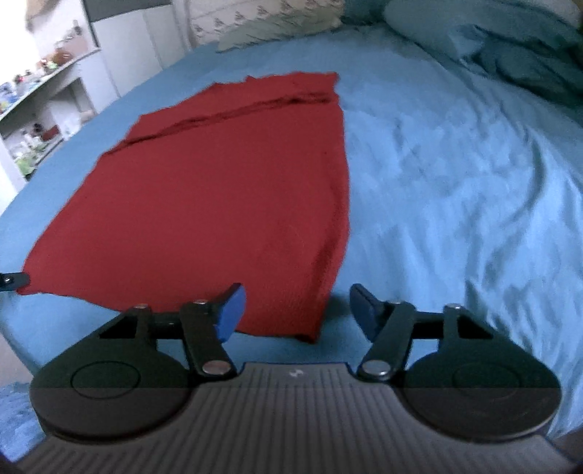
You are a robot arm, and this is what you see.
please estimate depth for the surface at (419, 348)
about 4.9 in
Report the depth value at the surface at (404, 342).
about 2.7 in
Is the surface at (470, 153) located more distant from the camera compared to the surface at (446, 115)? (Y/N)
N
Estimate the camera's range to the surface at (348, 346).
about 5.5 in
